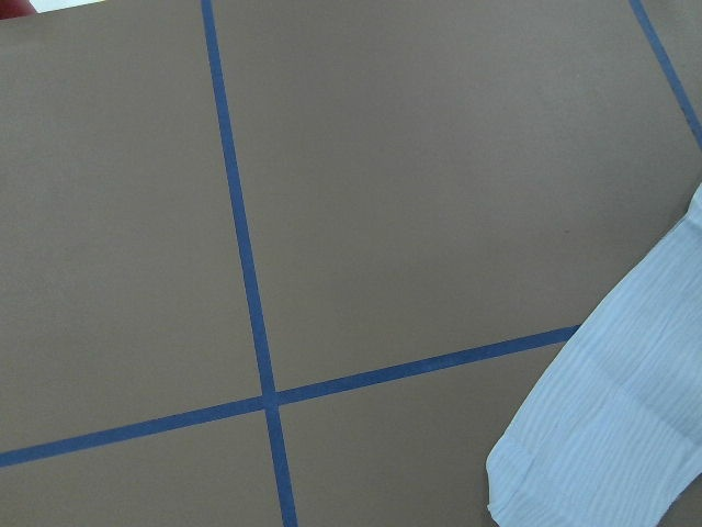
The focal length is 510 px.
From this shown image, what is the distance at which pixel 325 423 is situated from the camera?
37.3cm

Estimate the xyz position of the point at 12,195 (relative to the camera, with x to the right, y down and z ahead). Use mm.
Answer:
(-285, -59, 428)

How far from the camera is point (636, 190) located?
1.396 ft

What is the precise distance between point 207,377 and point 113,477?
94 millimetres

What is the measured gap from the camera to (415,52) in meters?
0.467

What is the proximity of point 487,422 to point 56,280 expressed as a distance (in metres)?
0.351

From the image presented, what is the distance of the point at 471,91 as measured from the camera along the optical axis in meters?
0.454

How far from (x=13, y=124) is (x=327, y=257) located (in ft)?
0.999

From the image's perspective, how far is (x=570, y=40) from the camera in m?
0.471

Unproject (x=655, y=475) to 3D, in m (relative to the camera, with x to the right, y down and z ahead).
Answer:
(0.215, 0.148, 0.359)

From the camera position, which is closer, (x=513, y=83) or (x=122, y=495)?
(x=122, y=495)

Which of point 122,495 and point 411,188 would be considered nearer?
point 122,495

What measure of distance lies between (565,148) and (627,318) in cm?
15.1

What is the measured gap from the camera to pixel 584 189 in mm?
426

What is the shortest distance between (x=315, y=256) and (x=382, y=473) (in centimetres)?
17.0

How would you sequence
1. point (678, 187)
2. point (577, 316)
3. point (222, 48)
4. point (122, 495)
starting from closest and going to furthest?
point (122, 495)
point (577, 316)
point (678, 187)
point (222, 48)

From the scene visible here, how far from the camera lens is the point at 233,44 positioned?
0.471m

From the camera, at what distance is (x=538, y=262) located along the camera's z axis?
0.408m

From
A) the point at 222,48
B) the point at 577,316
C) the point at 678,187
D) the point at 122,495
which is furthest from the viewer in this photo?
the point at 222,48

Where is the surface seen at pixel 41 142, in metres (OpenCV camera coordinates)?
(-0.270, -0.108, 0.442)

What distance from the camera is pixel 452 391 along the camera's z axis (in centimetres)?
37.9

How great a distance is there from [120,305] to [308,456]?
18.7 centimetres

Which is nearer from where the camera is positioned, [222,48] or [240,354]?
[240,354]
